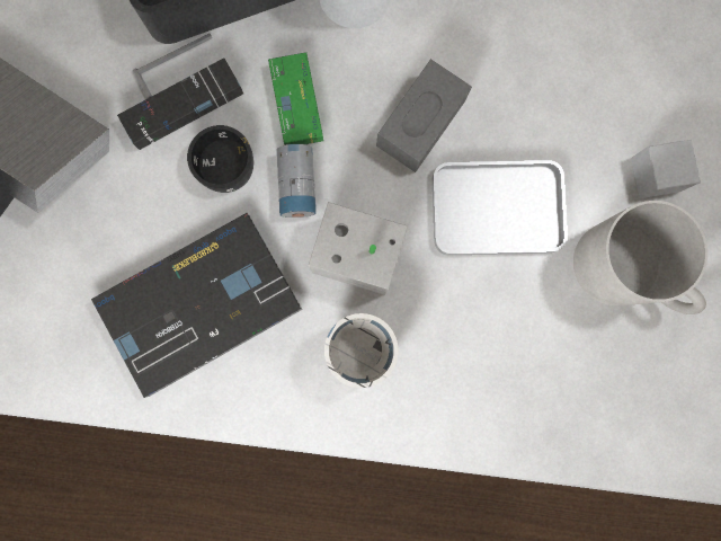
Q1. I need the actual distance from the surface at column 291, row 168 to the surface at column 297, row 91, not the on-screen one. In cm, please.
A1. 7.7

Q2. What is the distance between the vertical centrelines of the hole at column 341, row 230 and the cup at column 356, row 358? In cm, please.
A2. 10.1

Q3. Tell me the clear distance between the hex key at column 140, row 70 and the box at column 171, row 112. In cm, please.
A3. 0.8

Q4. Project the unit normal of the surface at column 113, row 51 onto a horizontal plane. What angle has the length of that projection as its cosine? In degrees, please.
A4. 90

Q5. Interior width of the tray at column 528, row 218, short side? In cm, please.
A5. 7.9

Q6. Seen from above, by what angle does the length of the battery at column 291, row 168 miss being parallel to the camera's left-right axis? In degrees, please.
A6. 87

